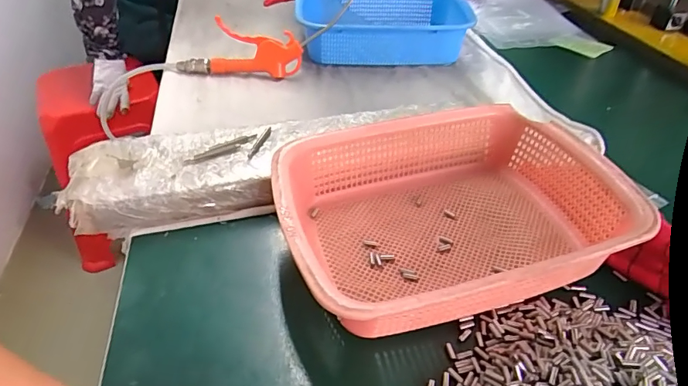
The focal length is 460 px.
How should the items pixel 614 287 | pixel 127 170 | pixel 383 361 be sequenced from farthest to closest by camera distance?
1. pixel 127 170
2. pixel 614 287
3. pixel 383 361

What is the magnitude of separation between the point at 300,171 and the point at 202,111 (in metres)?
0.251

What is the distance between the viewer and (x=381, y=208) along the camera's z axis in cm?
47.7

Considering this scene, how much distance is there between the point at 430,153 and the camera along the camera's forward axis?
0.502 m

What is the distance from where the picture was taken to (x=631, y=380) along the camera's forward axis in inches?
12.15

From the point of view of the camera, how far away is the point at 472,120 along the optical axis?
496mm

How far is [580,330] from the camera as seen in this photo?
35.6cm

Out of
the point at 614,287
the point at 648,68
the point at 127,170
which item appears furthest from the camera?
the point at 648,68

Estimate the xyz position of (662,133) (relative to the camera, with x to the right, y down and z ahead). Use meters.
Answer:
(0.501, -0.093, 0.719)

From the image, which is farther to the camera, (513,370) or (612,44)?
(612,44)

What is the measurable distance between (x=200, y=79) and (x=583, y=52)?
2.157ft

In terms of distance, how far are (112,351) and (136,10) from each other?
1.125 metres

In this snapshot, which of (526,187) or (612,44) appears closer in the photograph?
(526,187)

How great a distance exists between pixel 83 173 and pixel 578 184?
1.593 feet

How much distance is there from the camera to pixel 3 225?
151.5 cm

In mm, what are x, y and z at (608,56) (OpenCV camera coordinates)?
(465, -239, 803)

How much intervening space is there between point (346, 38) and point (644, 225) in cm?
49.8

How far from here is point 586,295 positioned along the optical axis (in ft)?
1.304

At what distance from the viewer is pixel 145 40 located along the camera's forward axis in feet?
4.173

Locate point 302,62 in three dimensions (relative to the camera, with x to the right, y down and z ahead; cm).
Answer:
(-6.6, -21.0, 73.5)

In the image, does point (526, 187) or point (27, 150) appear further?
point (27, 150)

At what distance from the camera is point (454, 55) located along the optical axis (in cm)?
73.9

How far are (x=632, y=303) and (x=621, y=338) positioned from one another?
62 mm
